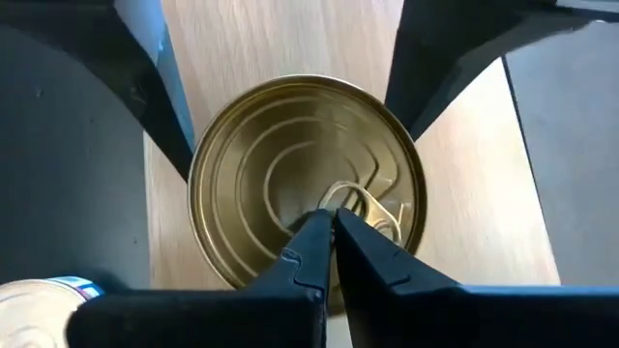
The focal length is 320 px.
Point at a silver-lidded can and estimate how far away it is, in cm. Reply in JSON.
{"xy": [40, 301], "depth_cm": 19.0}
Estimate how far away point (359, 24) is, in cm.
15.9
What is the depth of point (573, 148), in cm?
143.4
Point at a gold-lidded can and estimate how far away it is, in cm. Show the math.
Location: (306, 134)
Edge pixels: (188, 197), (415, 151)
Size in the image = sqrt((415 - 188)**2 + (197 - 151)**2) = 232 px
Actual size ~ 7.3 cm
Distance from the camera = focal length * actual size / size in the image = 320 * 7.3 / 232 = 10.1 cm
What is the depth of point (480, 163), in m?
0.16
